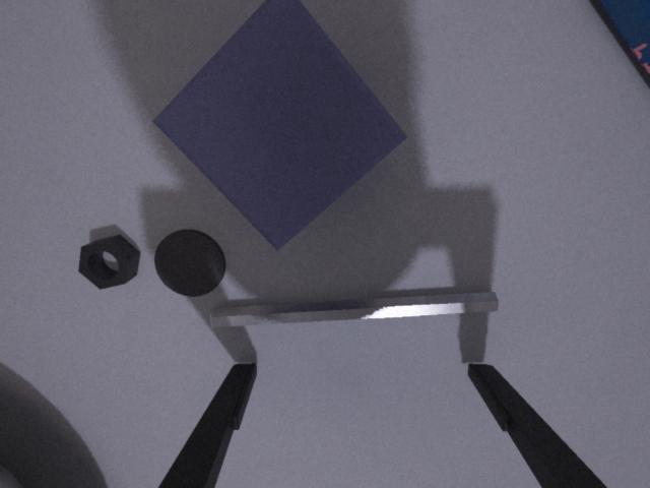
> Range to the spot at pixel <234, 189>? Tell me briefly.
It's 6.6 centimeters away.
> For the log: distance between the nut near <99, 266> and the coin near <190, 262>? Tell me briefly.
Straight line: 2.6 centimeters.
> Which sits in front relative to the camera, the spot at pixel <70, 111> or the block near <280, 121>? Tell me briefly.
The block near <280, 121>, it seems.
